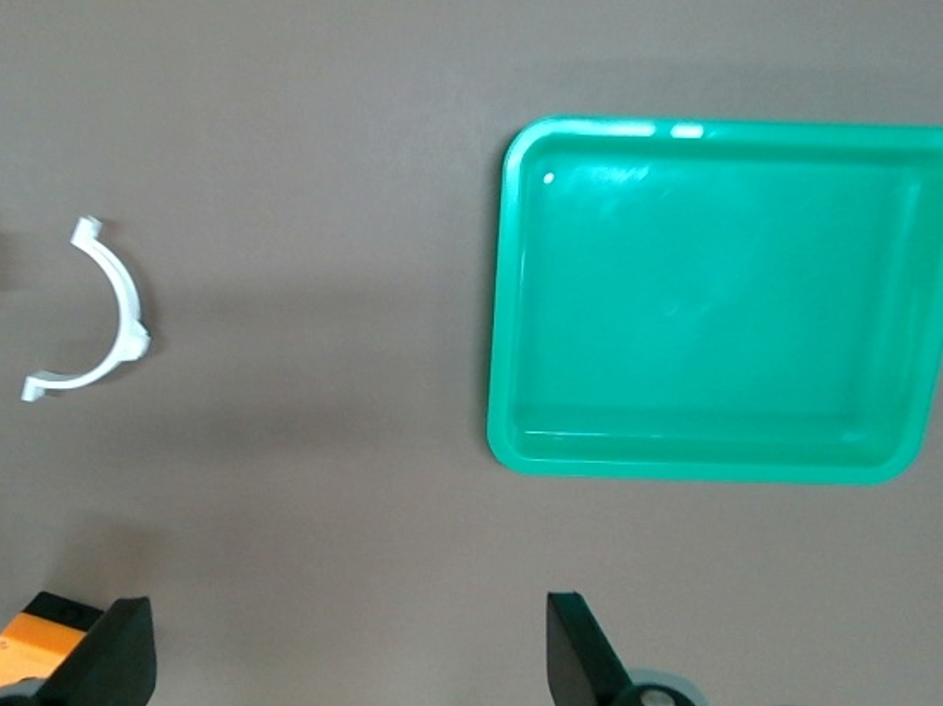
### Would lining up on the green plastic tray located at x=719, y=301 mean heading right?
Yes.

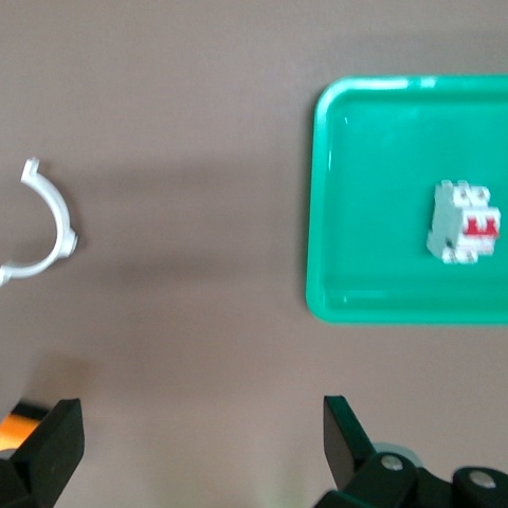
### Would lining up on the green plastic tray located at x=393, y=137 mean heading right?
Yes.

